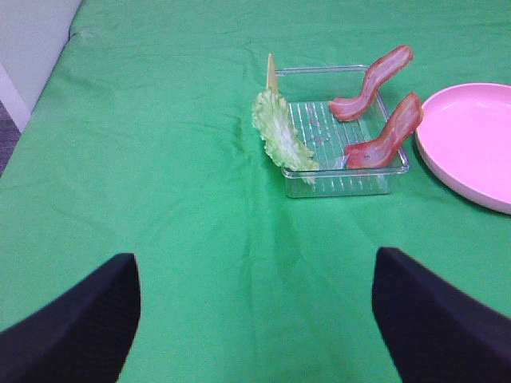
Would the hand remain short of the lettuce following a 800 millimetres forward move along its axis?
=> no
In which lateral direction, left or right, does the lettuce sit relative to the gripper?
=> It's right for the lettuce.
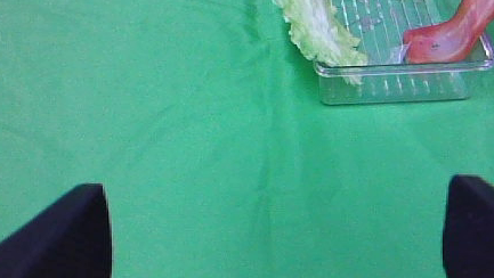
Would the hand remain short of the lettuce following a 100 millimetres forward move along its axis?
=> yes
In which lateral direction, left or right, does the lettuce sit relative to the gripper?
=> It's right for the lettuce.
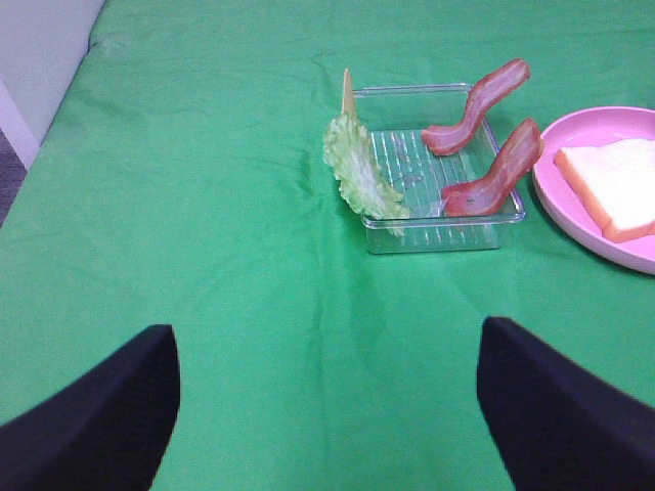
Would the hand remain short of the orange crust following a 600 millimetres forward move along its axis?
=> no
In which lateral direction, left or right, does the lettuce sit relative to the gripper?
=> It's right for the lettuce.
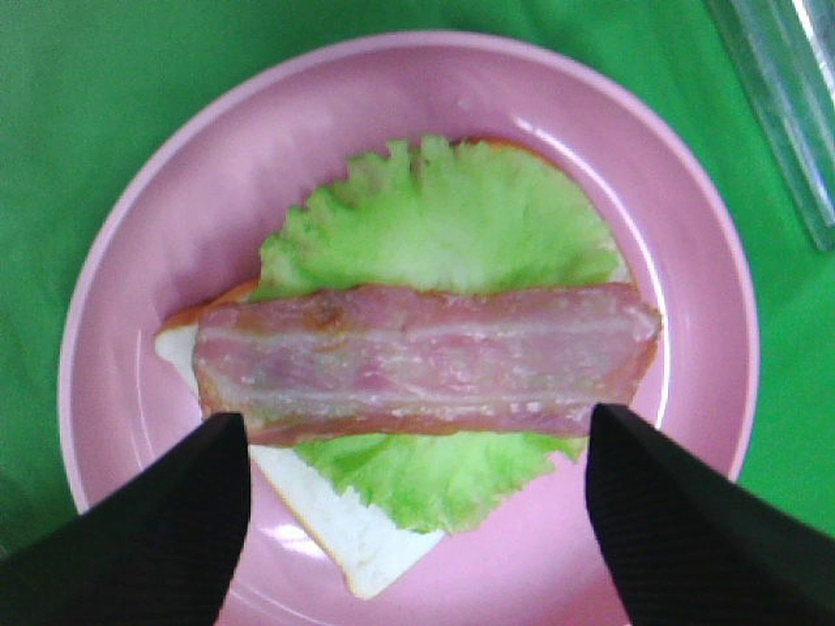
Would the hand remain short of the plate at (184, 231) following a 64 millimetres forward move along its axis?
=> yes
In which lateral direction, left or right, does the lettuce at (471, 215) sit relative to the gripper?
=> It's right for the lettuce at (471, 215).
